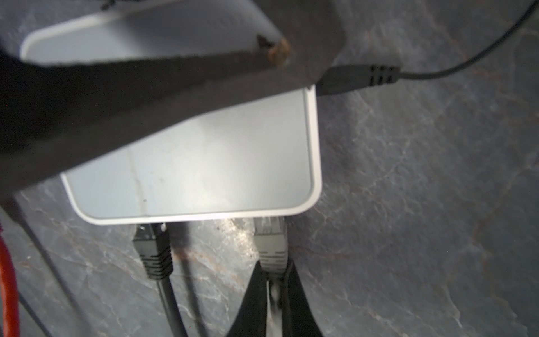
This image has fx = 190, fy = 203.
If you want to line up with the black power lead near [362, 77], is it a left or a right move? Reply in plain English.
With the gripper as reference, the black power lead near [362, 77] sits to the right.

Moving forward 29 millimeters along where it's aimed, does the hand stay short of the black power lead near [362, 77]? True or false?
false

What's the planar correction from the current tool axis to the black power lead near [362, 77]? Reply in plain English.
The sideways and vertical offset from the gripper's axis to the black power lead near [362, 77] is 34 millimeters to the right and 82 millimeters up.

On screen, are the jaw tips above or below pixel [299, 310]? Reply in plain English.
The jaw tips appear above pixel [299, 310] in the image.

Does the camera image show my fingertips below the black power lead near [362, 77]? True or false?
True.

